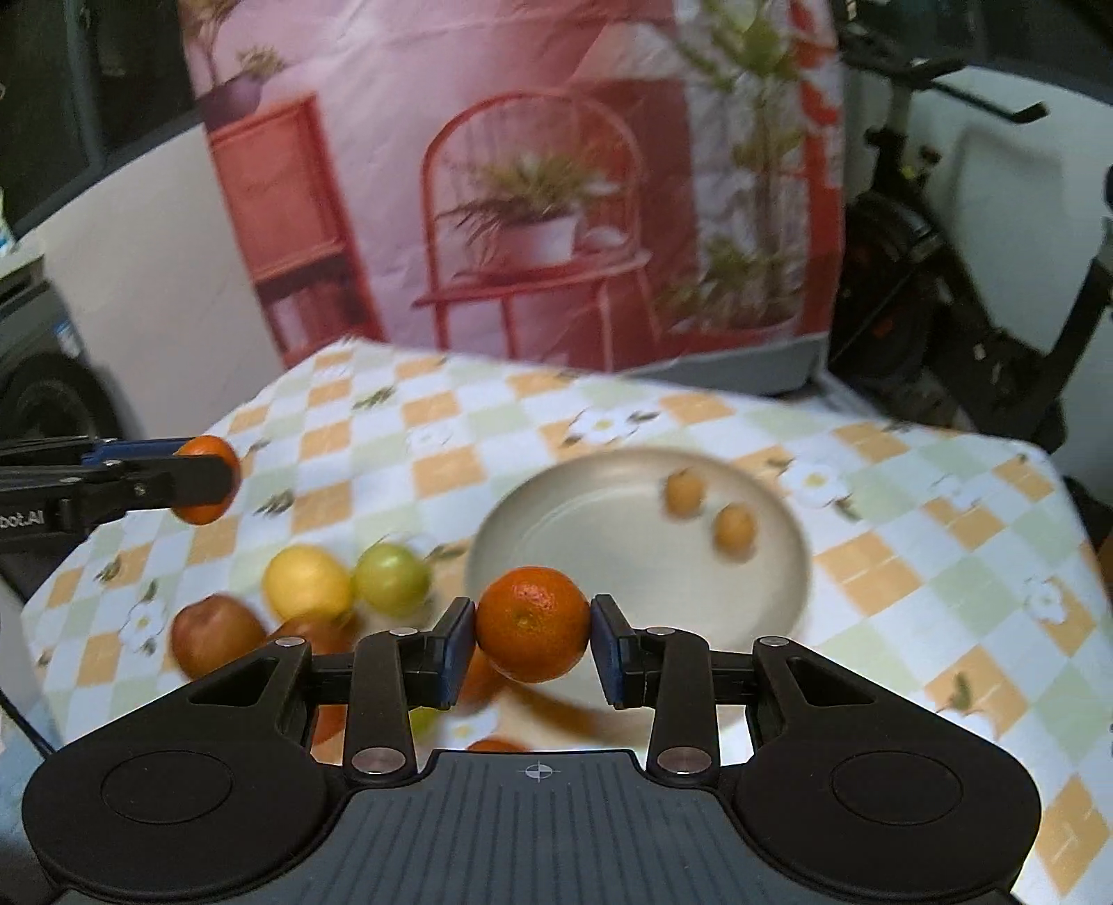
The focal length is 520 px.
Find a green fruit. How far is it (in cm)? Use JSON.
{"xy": [392, 575], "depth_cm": 28.3}
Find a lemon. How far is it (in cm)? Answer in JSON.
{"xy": [306, 581], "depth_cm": 27.2}
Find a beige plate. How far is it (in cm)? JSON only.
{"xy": [597, 528], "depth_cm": 33.2}
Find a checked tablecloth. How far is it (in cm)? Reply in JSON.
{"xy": [906, 578], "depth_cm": 25.6}
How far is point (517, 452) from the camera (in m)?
0.419
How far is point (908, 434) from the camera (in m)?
0.363
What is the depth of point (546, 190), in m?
0.808
